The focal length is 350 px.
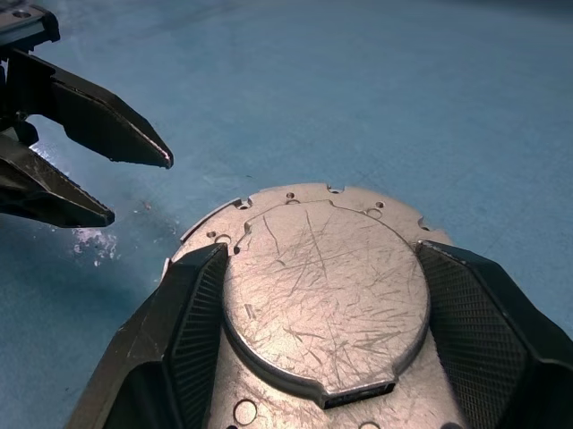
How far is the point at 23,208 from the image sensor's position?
4.65 inches

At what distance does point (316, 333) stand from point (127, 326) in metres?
0.042

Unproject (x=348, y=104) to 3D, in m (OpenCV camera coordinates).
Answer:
(0.050, -0.083, 0.265)

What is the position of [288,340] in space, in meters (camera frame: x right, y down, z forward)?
(0.002, 0.030, 0.084)

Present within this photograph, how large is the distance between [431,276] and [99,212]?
10.3cm

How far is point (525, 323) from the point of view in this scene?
0.064 metres

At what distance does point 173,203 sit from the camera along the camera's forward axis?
198 mm

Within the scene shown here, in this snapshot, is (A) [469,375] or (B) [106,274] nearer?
(A) [469,375]

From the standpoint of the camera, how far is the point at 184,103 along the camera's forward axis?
0.282 m

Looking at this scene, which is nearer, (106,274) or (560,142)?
(106,274)

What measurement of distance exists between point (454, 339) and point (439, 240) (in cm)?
3.7

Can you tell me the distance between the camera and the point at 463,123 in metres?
0.238

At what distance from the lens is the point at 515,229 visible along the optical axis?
0.553ft

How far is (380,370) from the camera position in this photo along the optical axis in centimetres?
7.8

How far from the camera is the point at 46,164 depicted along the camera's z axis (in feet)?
0.369

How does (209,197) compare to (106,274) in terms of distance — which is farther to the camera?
(209,197)

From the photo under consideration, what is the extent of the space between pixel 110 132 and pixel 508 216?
0.189 metres

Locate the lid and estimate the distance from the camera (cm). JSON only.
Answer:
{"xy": [322, 296], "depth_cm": 9.2}
